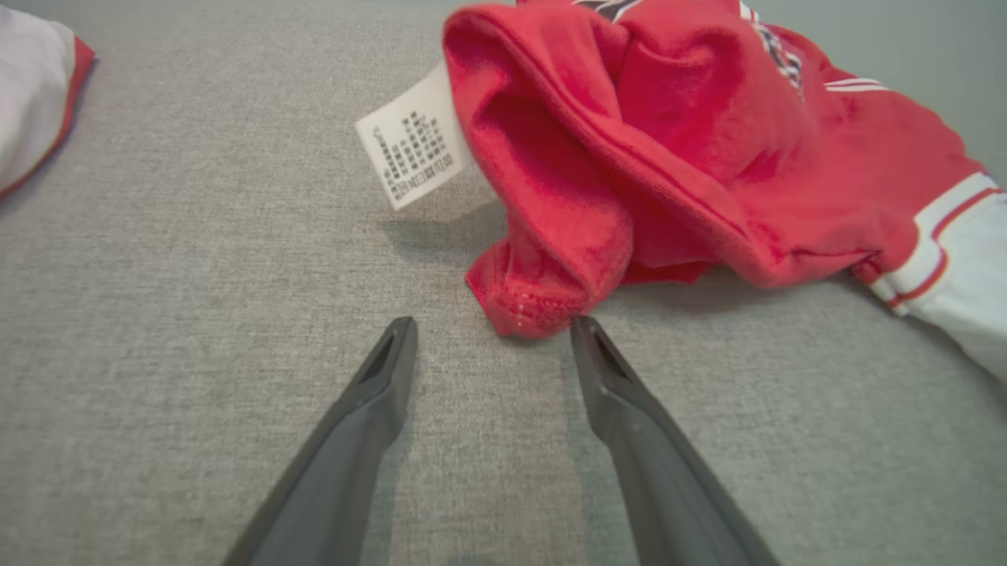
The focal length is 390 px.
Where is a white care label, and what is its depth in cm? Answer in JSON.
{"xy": [411, 132], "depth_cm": 9.8}
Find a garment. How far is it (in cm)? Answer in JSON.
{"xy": [687, 144], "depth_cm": 10.9}
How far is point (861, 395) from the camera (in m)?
0.118
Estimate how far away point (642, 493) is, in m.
0.064
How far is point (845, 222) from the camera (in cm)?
11.8
